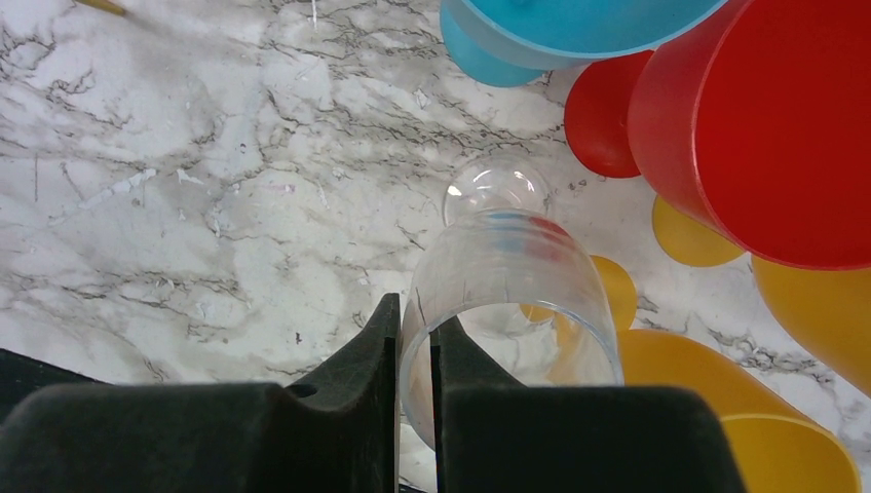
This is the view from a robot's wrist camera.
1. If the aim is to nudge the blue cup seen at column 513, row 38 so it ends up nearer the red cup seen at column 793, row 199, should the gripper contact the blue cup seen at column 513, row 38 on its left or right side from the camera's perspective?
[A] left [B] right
[A] left
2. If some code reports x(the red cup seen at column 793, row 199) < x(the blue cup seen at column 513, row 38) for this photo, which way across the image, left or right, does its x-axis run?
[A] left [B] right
[A] left
